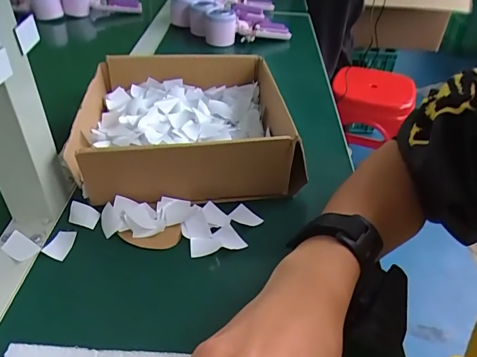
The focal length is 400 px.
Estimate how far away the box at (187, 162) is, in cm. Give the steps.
Edges: (63, 147), (303, 144)
Real size ≈ 27.6 cm
Size in the image = √((303 - 63)² + (147 - 144)²) = 240 px
Distance = focal length · real size / size in the image = 400 · 27.6 / 240 = 46.0 cm
